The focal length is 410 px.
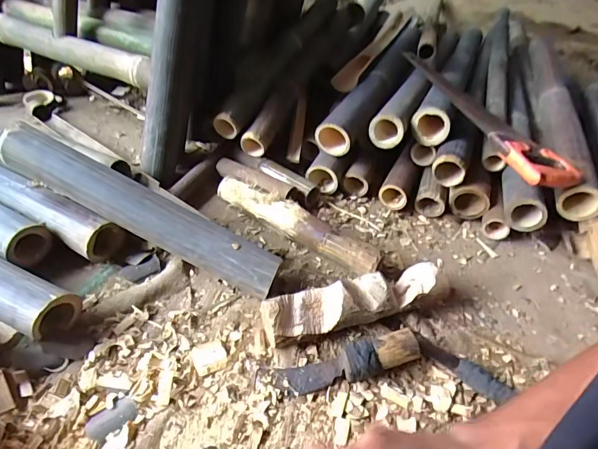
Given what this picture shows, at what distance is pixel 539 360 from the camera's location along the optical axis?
24.09 inches

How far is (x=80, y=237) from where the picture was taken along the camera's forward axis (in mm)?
635

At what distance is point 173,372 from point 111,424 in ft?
0.298

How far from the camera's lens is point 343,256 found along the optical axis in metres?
0.702

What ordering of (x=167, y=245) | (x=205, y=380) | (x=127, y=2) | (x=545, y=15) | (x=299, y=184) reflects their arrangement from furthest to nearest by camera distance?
(x=545, y=15) → (x=127, y=2) → (x=299, y=184) → (x=167, y=245) → (x=205, y=380)

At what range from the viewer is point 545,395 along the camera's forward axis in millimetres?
336

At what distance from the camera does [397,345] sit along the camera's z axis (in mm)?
567

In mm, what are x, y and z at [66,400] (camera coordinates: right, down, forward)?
(-286, 216, 498)

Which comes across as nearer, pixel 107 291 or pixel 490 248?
pixel 107 291

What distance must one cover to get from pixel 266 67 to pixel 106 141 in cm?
44.7

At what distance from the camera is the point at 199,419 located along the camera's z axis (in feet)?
1.678

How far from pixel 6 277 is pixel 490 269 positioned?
0.781 m

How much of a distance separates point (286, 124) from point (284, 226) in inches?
15.29

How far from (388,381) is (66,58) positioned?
900mm

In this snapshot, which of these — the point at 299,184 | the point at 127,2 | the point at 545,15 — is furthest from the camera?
the point at 545,15

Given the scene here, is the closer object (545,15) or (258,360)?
(258,360)

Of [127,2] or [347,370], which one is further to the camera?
[127,2]

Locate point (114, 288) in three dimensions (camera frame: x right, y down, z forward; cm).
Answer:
(-29.3, 10.1, 64.4)

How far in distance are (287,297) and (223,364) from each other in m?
0.130

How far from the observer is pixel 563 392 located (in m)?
0.333

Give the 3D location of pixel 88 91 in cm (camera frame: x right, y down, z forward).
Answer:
(-59.8, -37.9, 115.5)

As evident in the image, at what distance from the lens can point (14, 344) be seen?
1.823 ft

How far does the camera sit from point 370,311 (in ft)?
1.981
